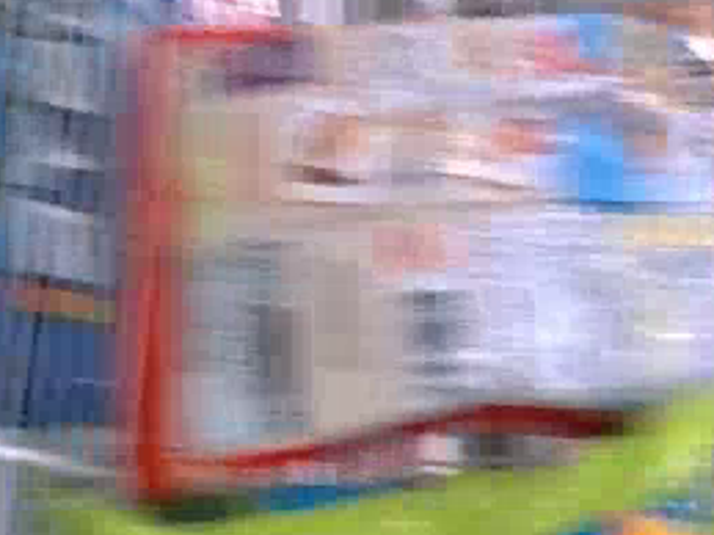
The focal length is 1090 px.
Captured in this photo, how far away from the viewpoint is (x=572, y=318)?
310 millimetres

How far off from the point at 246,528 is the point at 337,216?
0.312 ft

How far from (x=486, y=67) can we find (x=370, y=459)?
13.3cm

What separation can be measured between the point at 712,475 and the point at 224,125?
17.5cm

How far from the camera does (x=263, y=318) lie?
31.2 cm

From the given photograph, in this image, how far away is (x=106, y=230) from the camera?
15.78 inches

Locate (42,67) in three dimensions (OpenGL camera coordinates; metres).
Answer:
(-0.117, 0.075, -0.398)

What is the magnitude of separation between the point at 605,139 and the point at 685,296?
55mm

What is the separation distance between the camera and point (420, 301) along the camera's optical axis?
12.12 inches

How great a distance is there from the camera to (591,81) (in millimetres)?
351

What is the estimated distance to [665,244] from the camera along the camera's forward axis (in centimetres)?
32.5

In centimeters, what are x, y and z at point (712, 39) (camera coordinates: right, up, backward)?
(12.1, 7.8, -37.0)

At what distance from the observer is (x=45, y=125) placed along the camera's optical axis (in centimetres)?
39.5

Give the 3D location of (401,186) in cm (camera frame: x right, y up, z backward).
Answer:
(1.3, 2.5, -32.4)

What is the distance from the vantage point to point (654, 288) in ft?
1.044

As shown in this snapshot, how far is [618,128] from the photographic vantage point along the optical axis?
341 mm

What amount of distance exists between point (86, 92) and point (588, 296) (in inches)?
8.02

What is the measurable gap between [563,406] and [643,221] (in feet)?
0.208
